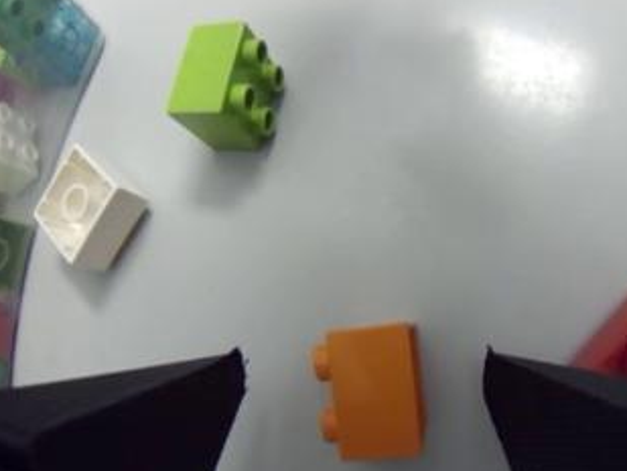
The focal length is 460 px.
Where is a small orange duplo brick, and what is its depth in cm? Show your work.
Location: (380, 411)
Edge pixels: (332, 397), (421, 387)
Size in pixels = √((421 - 332)² + (397 - 387)²) = 90 px
Actual size ≈ 2.0 cm
Depth = focal length · actual size / size in pixels = 460 · 2.0 / 90 = 10.2 cm
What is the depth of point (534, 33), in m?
0.14
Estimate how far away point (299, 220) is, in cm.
14.3
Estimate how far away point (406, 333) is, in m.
0.10
